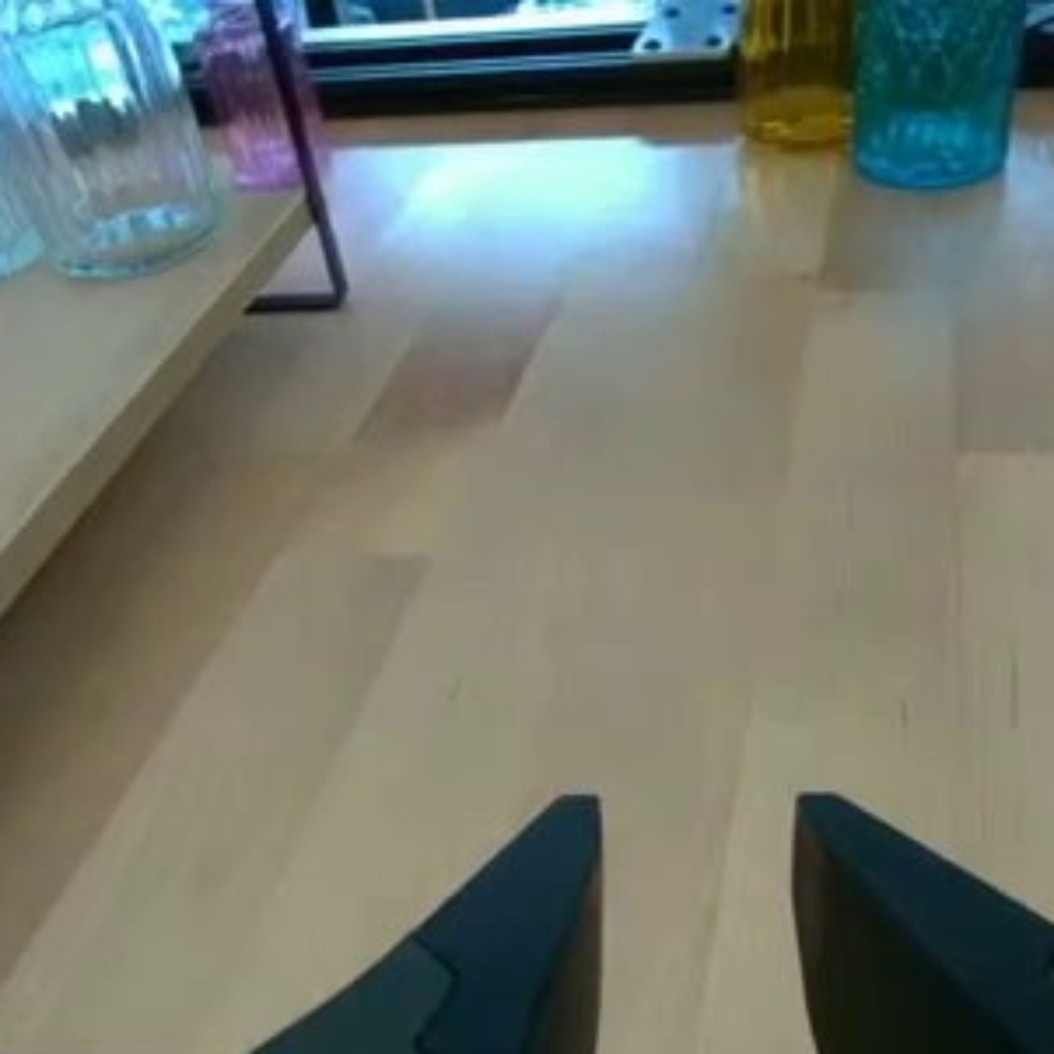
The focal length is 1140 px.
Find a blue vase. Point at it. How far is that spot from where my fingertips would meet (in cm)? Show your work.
Where the fingertips would meet: pixel (692, 840), depth ≈ 11.0 cm
Blue vase: pixel (940, 57), depth ≈ 42.8 cm
Ahead = object depth - fingertip depth = 42.8 - 11.0 = 31.8 cm
Right of the fingertips ≈ 12.4 cm
Down from the fingertips ≈ -24.2 cm
Distance = √(ahead² + right² + down²) = √(31.8² + 12.4² + (-24.2)²) = 41.8 cm
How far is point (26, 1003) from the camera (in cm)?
22.5
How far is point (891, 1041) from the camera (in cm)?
8.0
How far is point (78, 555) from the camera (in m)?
0.336
